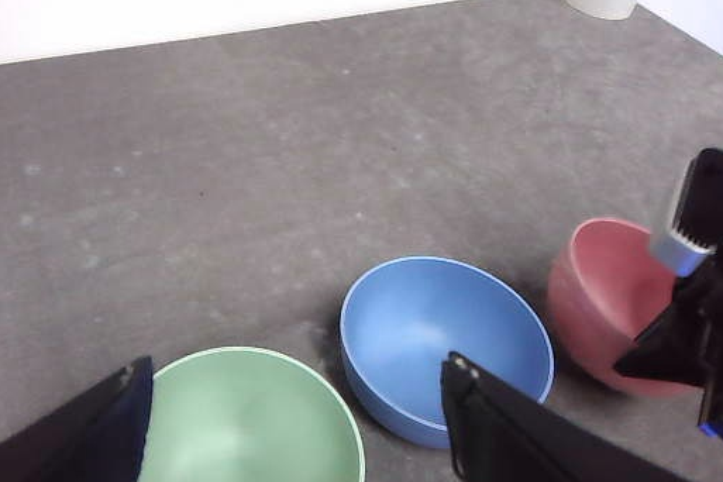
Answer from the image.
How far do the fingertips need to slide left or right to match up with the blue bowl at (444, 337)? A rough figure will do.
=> 12 centimeters right.
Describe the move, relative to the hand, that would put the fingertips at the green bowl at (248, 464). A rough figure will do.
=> It needs 3 centimeters left, 22 centimeters down and 24 centimeters forward.
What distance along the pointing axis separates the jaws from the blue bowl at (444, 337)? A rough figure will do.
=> Roughly 34 centimeters.
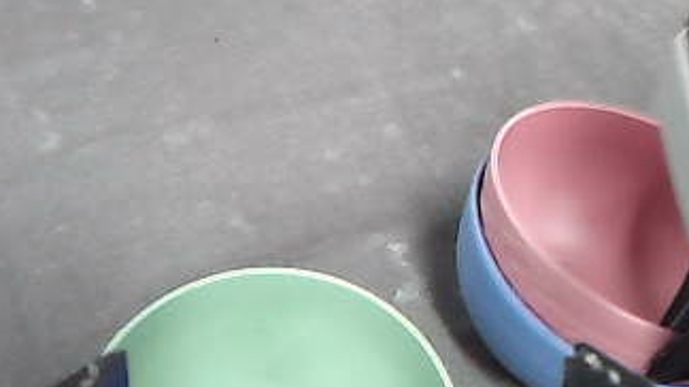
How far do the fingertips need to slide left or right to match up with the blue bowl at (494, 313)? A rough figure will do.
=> 6 centimeters right.
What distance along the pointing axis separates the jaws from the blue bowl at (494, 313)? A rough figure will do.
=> Roughly 26 centimeters.
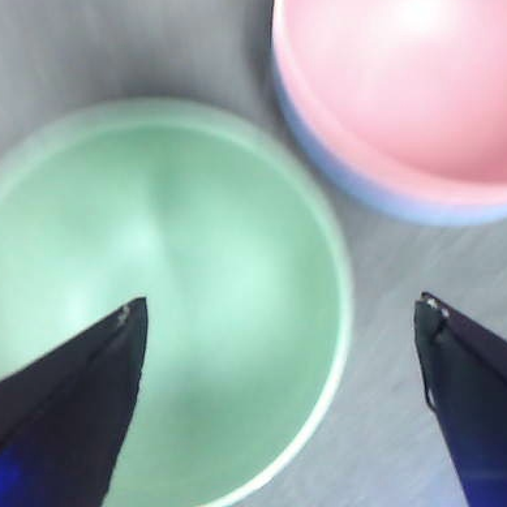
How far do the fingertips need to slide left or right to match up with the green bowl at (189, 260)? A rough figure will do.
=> 5 centimeters left.
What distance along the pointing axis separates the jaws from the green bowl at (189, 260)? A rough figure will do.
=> Roughly 14 centimeters.
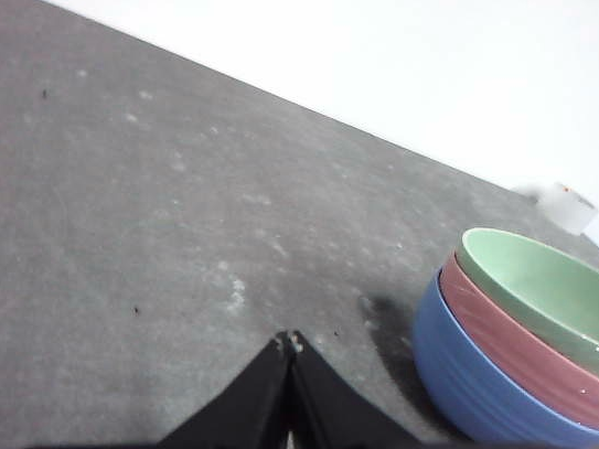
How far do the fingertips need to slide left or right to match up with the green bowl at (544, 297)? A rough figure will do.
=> 20 centimeters right.
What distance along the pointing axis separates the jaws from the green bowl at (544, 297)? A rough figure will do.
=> Roughly 24 centimeters.
